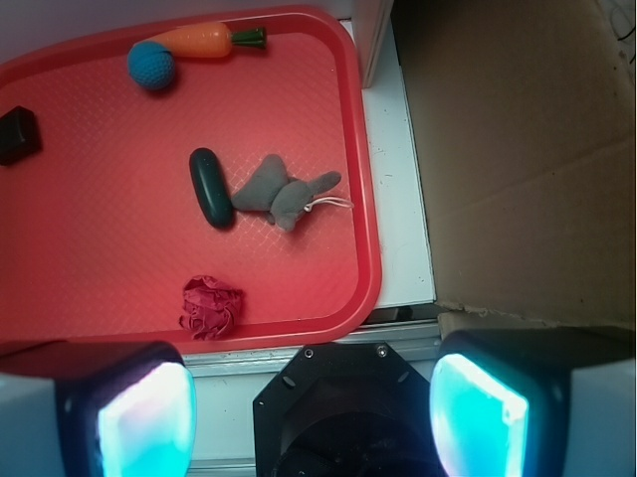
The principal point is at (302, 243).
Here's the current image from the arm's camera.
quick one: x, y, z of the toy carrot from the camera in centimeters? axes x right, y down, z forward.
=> [-9.5, -18.6, 28.9]
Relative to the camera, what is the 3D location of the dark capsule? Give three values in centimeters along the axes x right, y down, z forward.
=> [-7.7, -4.8, 27.5]
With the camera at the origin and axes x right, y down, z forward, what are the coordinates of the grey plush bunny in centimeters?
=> [-1.5, -3.9, 26.0]
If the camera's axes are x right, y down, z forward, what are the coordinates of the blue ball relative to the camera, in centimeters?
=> [-13.1, -15.5, 27.5]
